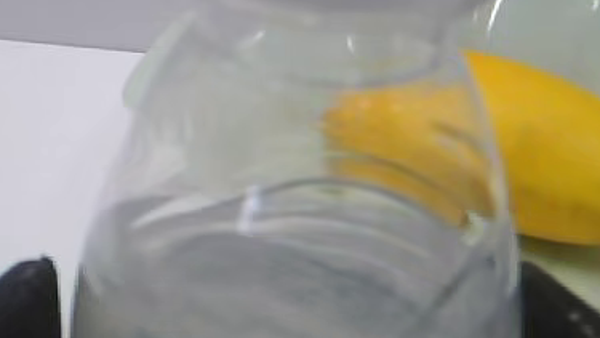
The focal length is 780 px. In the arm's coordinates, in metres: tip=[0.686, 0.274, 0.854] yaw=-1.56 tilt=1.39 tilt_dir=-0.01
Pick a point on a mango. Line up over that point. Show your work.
Mango: pixel (584, 173)
Spot straight below the gripper: below the picture
Error right in the picture ≈ 0.104 m
Error up in the picture ≈ 0.114 m
Picture right, in the arm's axes = (cos(yaw), sin(yaw)) = (cos(-1.56), sin(-1.56)) = (0.011, -1.000)
Picture up, in the arm's axes = (-sin(yaw), cos(yaw)) = (1.000, 0.011)
Move = error right × picture right + error up × picture up = 0.104 × (0.011, -1.000) + 0.114 × (1.000, 0.011) = (0.115, -0.103) m
New position = tip + move = (0.686, 0.274) + (0.115, -0.103) = (0.801, 0.171) m
Distance to move = √(0.115² + (-0.103)²) = 0.154 m
Lined up before the move (within 0.02 m)? 0.154 ≥ 0.02, so no
